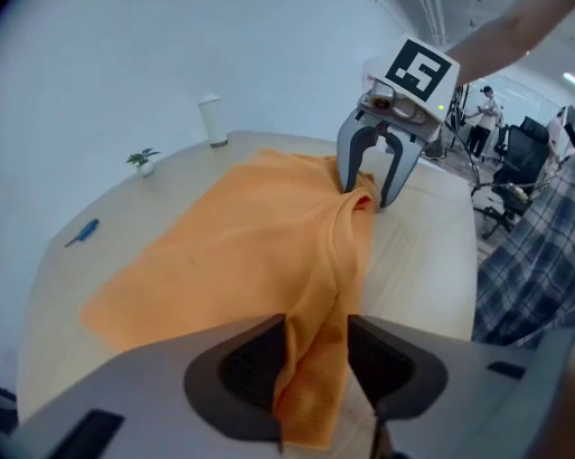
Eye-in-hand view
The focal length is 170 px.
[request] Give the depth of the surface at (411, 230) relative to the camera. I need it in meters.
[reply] Roughly 0.179 meters from the viewpoint.
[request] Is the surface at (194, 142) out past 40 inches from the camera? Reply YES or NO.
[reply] NO
